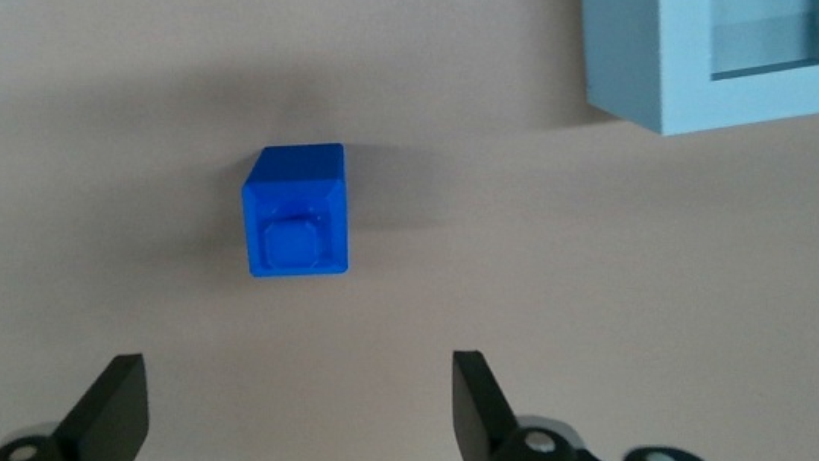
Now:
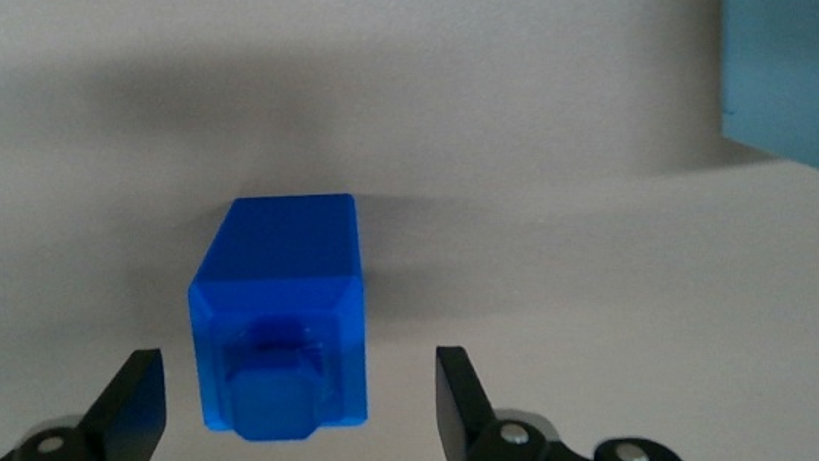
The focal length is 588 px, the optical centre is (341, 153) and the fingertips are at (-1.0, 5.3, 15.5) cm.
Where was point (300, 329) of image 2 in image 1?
[307, 208]
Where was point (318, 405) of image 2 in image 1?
[317, 249]
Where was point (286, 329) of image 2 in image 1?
[299, 208]
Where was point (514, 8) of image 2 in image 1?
[445, 19]
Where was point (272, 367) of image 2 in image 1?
[290, 224]
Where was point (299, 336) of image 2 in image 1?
[306, 212]
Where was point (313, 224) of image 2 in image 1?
[315, 156]
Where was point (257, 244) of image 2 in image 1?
[281, 168]
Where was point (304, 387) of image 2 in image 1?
[309, 236]
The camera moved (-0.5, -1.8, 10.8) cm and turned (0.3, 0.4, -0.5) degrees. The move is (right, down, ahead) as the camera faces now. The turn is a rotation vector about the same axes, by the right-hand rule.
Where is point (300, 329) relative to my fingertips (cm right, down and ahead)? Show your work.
In image 1: (307, 208)
Lens distortion: small
Corrected for the turn = (307, 208) rotated by (-0.3, -0.4, 0.5) degrees = (302, 211)
Parallax in y = 211 − 329 = -118 px
Pixels from centre = 211 − 153 = 58 px
Depth = (focal length × move down − pixels from centre × move ahead) ÷ parallax = (588 × (-1.8) − 58 × 10.8) ÷ (-118) = (-1058.4 − 626.4) ÷ (-118) = -1684.8 ÷ (-118) = 14.3 cm
Right of the camera = (x − centre x) × depth ÷ focal length = (300 − 341) × 14.3 ÷ 588 = -1.0 cm
Down from the camera = (y − centre y) × depth ÷ focal length = (329 − 153) × 14.3 ÷ 588 = 4.3 cm
From the fingertips = (right, down, depth) − fingertips = (-1.0, 4.3, 14.3) − (-1.0, 5.3, 15.5) = (0.0, -1.0, -1.2) cm
Between the fingers? maybe
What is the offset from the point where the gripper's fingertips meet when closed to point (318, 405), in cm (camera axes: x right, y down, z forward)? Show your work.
In image 1: (317, 249)
Lens distortion: small
Corrected for the turn = (317, 249) rotated by (-0.3, -0.4, 0.5) degrees = (312, 252)
Parallax in y = 252 − 405 = -153 px
Pixels from centre = 252 − 153 = 99 px
Depth = (focal length × move down − pixels from centre × move ahead) ÷ parallax = (588 × (-1.8) − 99 × 10.8) ÷ (-153) = (-1058.4 − 1069.2) ÷ (-153) = -2127.6 ÷ (-153) = 13.9 cm
Right of the camera = (x − centre x) × depth ÷ focal length = (318 − 341) × 13.9 ÷ 588 = -0.5 cm
Down from the camera = (y − centre y) × depth ÷ focal length = (405 − 153) × 13.9 ÷ 588 = 6.0 cm
From the fingertips = (right, down, depth) − fingertips = (-0.5, 6.0, 13.9) − (-1.0, 5.3, 15.5) = (0.5, 0.7, -1.6) cm
Between the fingers? yes
